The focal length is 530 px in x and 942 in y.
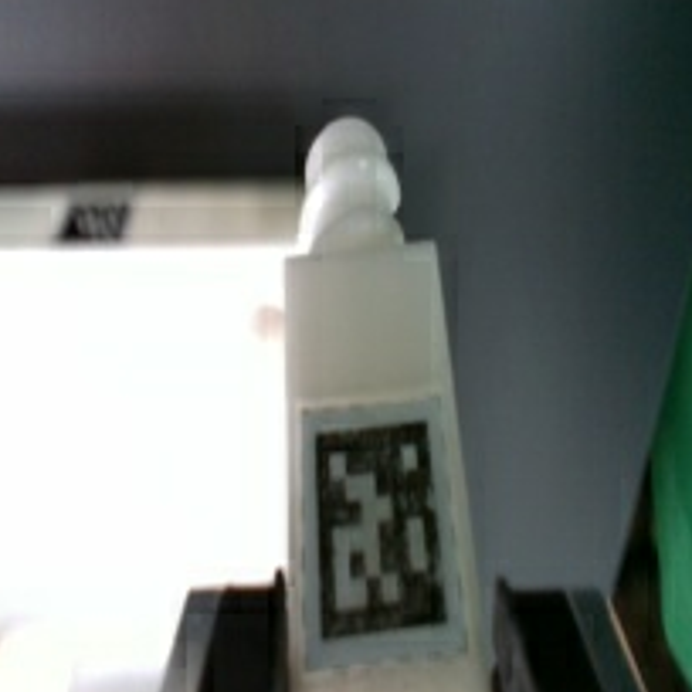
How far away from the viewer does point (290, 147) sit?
0.21 metres

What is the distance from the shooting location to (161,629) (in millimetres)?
269

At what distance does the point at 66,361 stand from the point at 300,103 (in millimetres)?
110

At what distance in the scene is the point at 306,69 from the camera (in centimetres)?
19.8

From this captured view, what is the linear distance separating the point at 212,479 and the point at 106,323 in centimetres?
6.0

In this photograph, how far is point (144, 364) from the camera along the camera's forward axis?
8.75 inches

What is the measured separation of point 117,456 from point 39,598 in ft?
0.20

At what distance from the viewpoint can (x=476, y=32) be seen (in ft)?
0.66

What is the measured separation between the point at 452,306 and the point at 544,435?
0.07 meters

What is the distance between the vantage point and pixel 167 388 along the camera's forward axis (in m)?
0.23

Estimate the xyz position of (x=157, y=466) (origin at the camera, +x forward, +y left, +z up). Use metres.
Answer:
(0.239, 0.083, -0.030)

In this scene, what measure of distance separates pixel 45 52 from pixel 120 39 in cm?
2.5

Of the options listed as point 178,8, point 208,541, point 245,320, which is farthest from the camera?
point 208,541

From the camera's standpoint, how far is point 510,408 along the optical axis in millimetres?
260

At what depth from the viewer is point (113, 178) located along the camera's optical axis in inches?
7.90

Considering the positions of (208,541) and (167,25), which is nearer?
(167,25)

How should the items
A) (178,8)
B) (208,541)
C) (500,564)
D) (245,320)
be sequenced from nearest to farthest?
1. (178,8)
2. (245,320)
3. (208,541)
4. (500,564)

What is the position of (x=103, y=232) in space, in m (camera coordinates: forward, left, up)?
(0.192, 0.086, 0.023)

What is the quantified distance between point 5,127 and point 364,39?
0.421 feet

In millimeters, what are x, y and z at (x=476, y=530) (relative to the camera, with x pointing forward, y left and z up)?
(281, -69, -55)

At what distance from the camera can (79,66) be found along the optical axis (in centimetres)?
18.7

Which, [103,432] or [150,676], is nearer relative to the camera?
[103,432]

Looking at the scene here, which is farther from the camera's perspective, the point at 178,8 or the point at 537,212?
the point at 537,212
